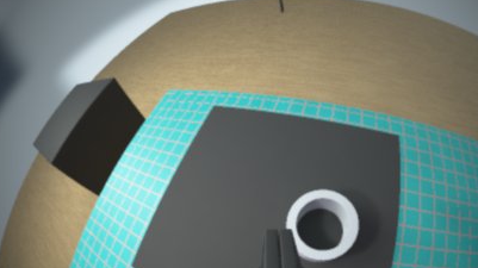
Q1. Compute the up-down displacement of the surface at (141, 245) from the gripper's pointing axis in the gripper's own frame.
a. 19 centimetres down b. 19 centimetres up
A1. a. 19 centimetres down

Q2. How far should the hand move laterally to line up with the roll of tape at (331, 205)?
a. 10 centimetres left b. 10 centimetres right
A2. b. 10 centimetres right

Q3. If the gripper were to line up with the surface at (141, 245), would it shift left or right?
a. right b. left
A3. b. left

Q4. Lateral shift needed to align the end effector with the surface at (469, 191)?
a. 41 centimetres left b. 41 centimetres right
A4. b. 41 centimetres right

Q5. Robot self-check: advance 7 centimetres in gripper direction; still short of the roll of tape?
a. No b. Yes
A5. b. Yes

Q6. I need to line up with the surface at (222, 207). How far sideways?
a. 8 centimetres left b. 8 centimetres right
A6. a. 8 centimetres left

